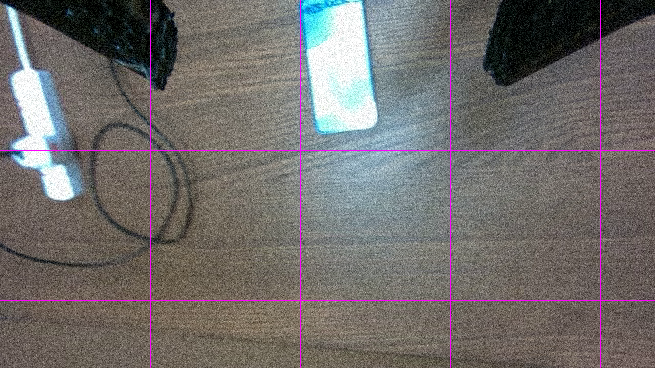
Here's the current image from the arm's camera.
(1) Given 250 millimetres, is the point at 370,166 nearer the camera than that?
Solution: no
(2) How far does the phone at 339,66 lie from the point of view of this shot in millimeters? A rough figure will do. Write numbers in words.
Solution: three hundred ninety-four millimetres
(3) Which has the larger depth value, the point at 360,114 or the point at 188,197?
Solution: the point at 188,197
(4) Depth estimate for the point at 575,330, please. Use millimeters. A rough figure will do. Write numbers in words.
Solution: three hundred eighty-six millimetres
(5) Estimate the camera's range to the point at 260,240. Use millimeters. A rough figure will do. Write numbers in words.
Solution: four hundred eighty-five millimetres
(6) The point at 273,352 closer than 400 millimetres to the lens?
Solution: no
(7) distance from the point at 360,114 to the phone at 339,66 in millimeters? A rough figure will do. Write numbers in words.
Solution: sixty-two millimetres
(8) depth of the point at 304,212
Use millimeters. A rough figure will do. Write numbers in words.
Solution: four hundred fifty-five millimetres
